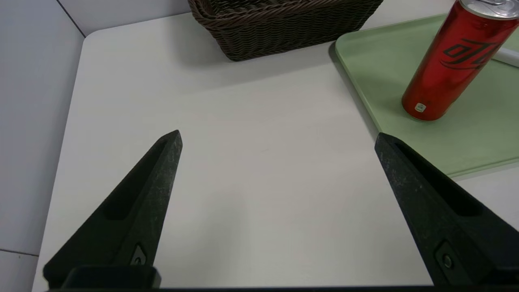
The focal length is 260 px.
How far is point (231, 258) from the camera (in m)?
0.277
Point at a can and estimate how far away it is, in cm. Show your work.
Location: (449, 65)
Edge pixels: (436, 34), (480, 71)
Size in the image = √((480 - 436)² + (71 - 34)²) = 57 px
Real size ≈ 5.8 cm
Distance = focal length × real size / size in the image = 260 × 5.8 / 57 = 26.5 cm
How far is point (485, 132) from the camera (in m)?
0.328
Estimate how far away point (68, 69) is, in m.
0.438
